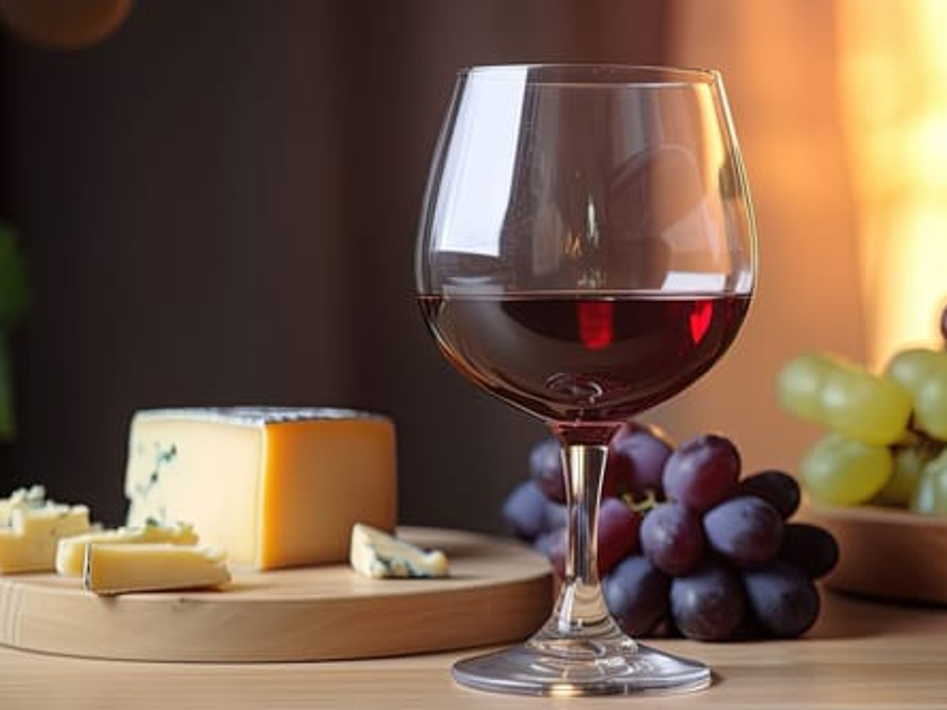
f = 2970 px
the wine glass at pixel (583, 299) measured width:
0.090 m
the cheese cube at pixel (265, 478) len:
0.087 m
dist the bunch of red grapes at pixel (687, 538) to the round wooden cutting board at pixel (278, 608):
0.125 m
the wine glass at pixel (583, 299) tip-to-tip length:
0.171 m
the wine glass at pixel (583, 299) z distance from camera:
0.802 m
depth reading for the cheese cube at pixel (265, 478):
0.950 m
